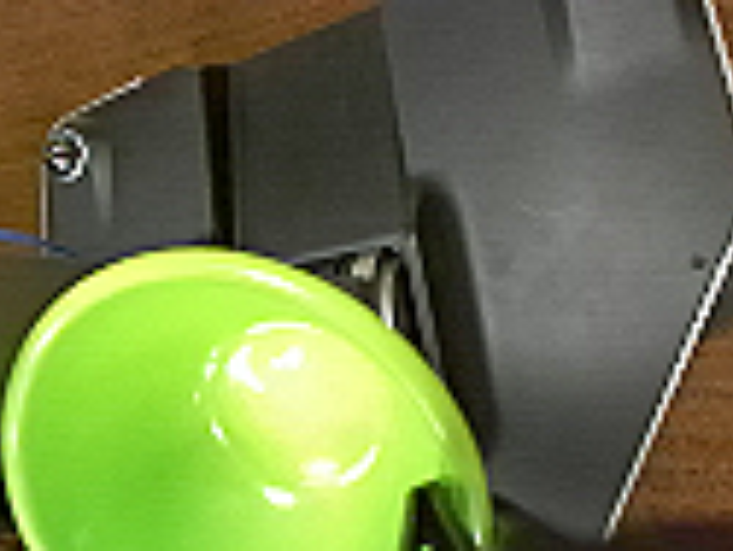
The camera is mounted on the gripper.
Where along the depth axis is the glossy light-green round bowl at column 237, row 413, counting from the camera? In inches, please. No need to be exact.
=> 7
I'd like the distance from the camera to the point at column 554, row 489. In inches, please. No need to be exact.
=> 14
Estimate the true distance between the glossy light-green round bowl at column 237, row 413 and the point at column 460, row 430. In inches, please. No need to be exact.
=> 3
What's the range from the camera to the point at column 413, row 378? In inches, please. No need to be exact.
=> 5
